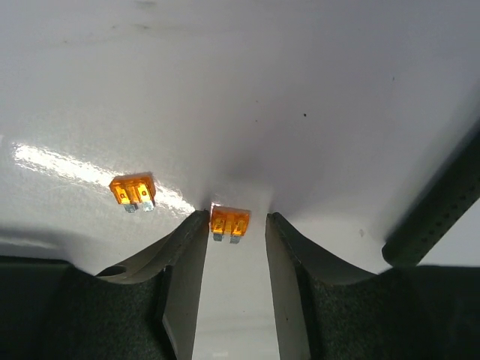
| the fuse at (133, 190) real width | 0.02 m |
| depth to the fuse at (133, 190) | 0.14 m |
